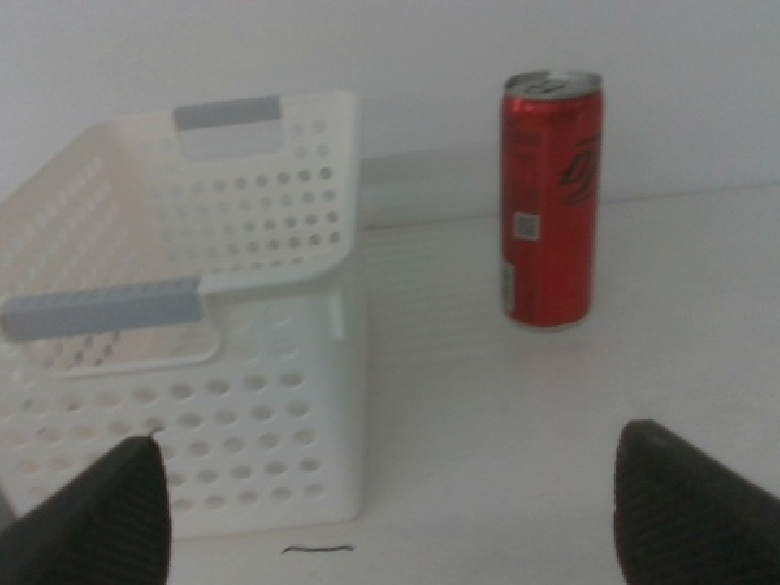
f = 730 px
1. If arms enter from the left and right edges of the photo and the nearer arm always does the grasp, should the right arm take the dustbin?
no
2. Suppose you stand behind the camera facing the same way. Which shoulder, left or right, is the dustbin closer to?
left
